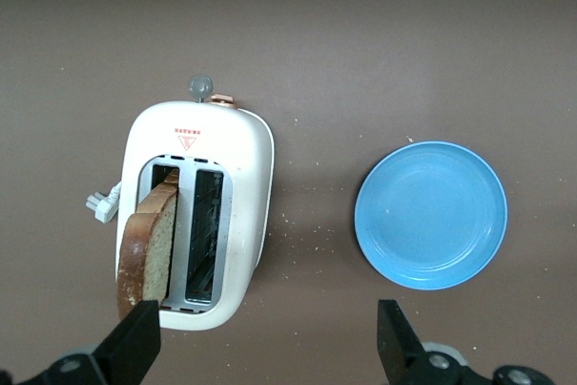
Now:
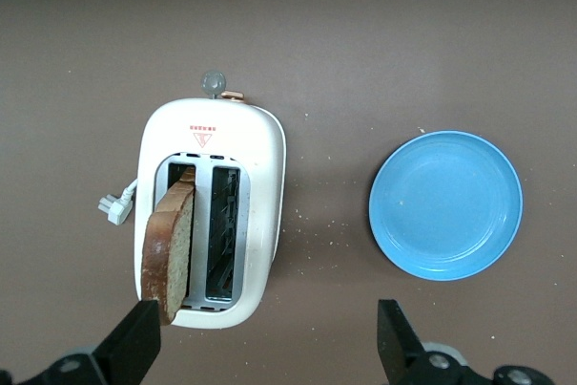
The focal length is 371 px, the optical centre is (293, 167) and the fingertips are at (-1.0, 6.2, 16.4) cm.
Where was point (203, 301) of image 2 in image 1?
[183, 302]
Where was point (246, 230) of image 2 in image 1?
[227, 234]
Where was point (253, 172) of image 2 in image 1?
[236, 176]
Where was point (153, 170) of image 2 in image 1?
[137, 171]
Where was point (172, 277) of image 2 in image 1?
[149, 278]
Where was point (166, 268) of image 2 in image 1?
[143, 269]
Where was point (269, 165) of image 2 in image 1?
[252, 170]
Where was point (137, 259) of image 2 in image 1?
[117, 259]
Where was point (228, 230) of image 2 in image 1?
[213, 232]
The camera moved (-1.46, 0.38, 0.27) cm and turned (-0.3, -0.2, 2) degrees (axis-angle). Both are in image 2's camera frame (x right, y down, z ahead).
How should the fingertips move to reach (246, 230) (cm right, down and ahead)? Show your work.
Same point in image 1: (227, 234)
Lens distortion: small
Corrected for the turn = (227, 234) rotated by (0.3, 0.2, -2) degrees = (231, 234)
Shift in x = 231 - 246 = -15 px
Pixels from centre = 231 - 293 = -62 px
Depth = (focal length × move right - pixels from centre × move ahead) / shift = (371 × (-1.46) - (-62) × 0.27) / (-15) = (-541.66 - (-16.74)) / (-15) = -524.92 / (-15) = 35.0 cm
Right of the camera = (x - centre x) × depth / focal length = (246 - 293) × 35.0 / 371 = -4.4 cm
Down from the camera = (y - centre y) × depth / focal length = (230 - 167) × 35.0 / 371 = 5.9 cm
Offset = (right, down, depth) - fingertips = (-4.4, 5.9, 35.0) - (-1.0, 6.2, 16.4) = (-3.4, -0.3, 18.6) cm
Between the fingers? no
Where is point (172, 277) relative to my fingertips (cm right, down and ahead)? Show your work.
Same point in image 1: (149, 278)
Lens distortion: small
Corrected for the turn = (149, 278) rotated by (0.3, 0.2, -2) degrees = (155, 281)
Shift in x = 155 - 172 = -17 px
Pixels from centre = 155 - 293 = -138 px
Depth = (focal length × move right - pixels from centre × move ahead) / shift = (371 × (-1.46) - (-138) × 0.27) / (-17) = (-541.66 - (-37.26)) / (-17) = -504.4 / (-17) = 29.7 cm
Right of the camera = (x - centre x) × depth / focal length = (172 - 293) × 29.7 / 371 = -9.7 cm
Down from the camera = (y - centre y) × depth / focal length = (277 - 167) × 29.7 / 371 = 8.8 cm
Offset = (right, down, depth) - fingertips = (-9.7, 8.8, 29.7) - (-1.0, 6.2, 16.4) = (-8.7, 2.6, 13.3) cm
Between the fingers? no
